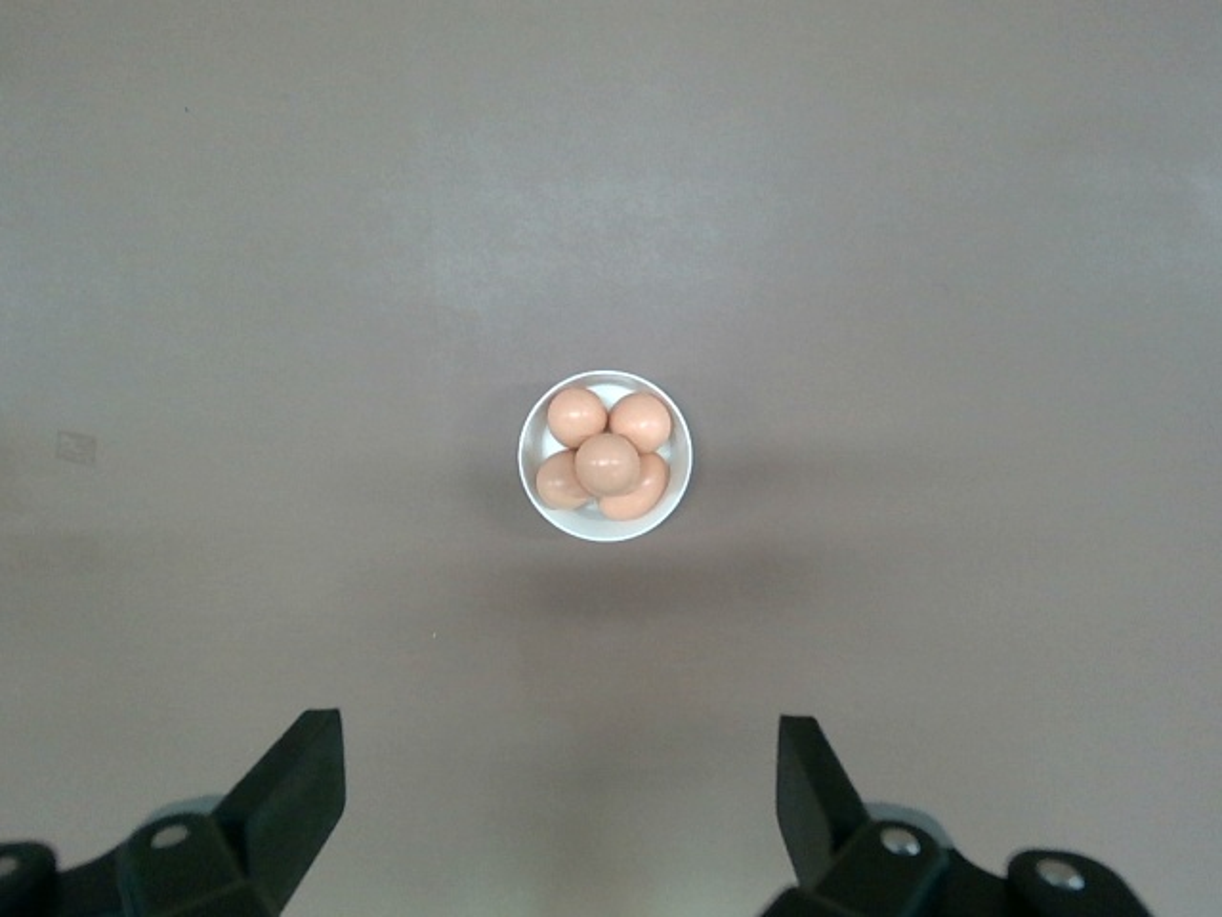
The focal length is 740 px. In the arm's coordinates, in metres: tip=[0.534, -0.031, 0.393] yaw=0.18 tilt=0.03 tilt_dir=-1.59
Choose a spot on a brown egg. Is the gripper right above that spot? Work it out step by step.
Brown egg: pixel (608, 463)
Spot straight below the gripper: (597, 478)
Error right in the image ≈ 0.008 m
Error up in the image ≈ 0.011 m
Image right, in the arm's axes = (cos(yaw), sin(yaw)) = (cos(0.18), sin(0.18)) = (0.984, 0.179)
Image up, in the arm's axes = (-sin(yaw), cos(yaw)) = (-0.179, 0.984)
Move = error right × image right + error up × image up = 0.008 × (0.984, 0.179) + 0.011 × (-0.179, 0.984) = (0.006, 0.012) m
Target = tip + move = (0.534, -0.031) + (0.006, 0.012) = (0.540, -0.019) m
Length of the move = √(0.006² + 0.012²) = 0.013 m
Lined up (within 0.02 m)? 0.013 < 0.02, so yes
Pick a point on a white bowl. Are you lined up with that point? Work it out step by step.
White bowl: pixel (587, 524)
Spot straight below the gripper: (597, 478)
Error right in the image ≈ -0.008 m
Error up in the image ≈ -0.037 m
Image right, in the arm's axes = (cos(yaw), sin(yaw)) = (cos(0.18), sin(0.18)) = (0.984, 0.179)
Image up, in the arm's axes = (-sin(yaw), cos(yaw)) = (-0.179, 0.984)
Move = error right × image right + error up × image up = -0.008 × (0.984, 0.179) + (-0.037) × (-0.179, 0.984) = (-0.001, -0.038) m
Target = tip + move = (0.534, -0.031) + (-0.001, -0.038) = (0.533, -0.069) m
Length of the move = √((-0.001)² + (-0.038)²) = 0.038 m
Lined up (within 0.02 m)? 0.038 ≥ 0.02, so no
